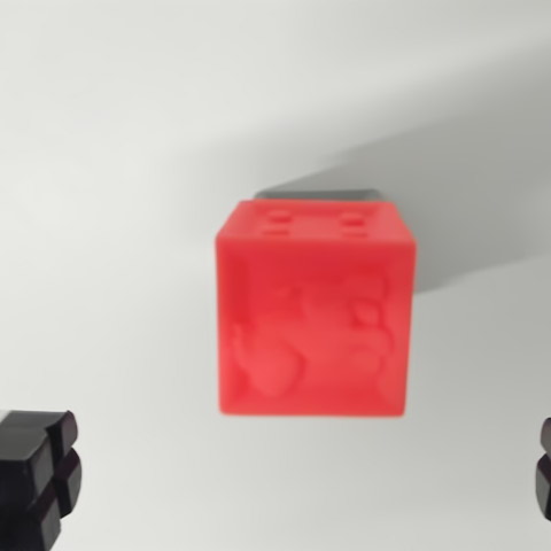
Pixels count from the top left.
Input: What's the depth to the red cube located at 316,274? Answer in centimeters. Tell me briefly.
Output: The red cube located at 316,274 sits about 15.3 cm away.
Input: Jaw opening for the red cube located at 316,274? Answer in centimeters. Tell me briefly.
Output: That'd be about 5.1 cm.
